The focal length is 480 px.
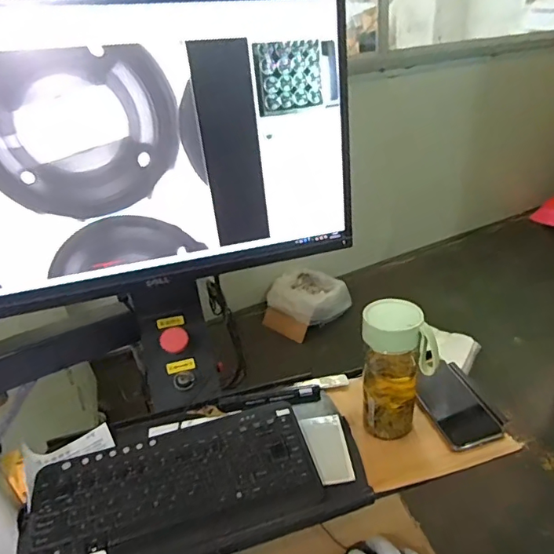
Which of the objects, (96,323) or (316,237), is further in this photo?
(96,323)

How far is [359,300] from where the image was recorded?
2176 millimetres

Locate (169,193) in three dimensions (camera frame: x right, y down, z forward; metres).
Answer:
(-0.127, -0.099, 0.606)

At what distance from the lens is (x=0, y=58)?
51.9 cm

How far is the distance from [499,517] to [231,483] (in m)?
1.154

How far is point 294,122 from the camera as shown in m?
0.620

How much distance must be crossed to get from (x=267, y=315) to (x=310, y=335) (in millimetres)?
215

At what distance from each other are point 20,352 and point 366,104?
2367 millimetres

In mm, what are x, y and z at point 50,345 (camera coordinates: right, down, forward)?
(-393, 124, 887)

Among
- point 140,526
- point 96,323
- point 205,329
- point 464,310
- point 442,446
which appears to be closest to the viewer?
point 140,526

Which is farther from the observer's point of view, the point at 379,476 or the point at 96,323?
the point at 96,323

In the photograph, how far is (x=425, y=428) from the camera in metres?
0.618

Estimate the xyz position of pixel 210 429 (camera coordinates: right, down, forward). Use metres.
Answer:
(-0.086, 0.202, 0.635)

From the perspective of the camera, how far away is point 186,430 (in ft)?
2.124

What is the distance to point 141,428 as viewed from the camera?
0.663m

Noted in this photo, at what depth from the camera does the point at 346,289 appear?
219.6 cm

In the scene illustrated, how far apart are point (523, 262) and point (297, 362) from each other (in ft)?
3.852

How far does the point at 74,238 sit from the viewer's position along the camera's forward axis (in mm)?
604

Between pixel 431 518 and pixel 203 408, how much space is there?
3.481ft

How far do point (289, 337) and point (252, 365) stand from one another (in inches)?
8.40

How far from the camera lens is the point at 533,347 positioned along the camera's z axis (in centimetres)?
196.4

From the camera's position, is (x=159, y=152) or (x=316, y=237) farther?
(x=316, y=237)

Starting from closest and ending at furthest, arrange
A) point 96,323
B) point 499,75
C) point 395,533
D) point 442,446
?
point 442,446, point 395,533, point 96,323, point 499,75
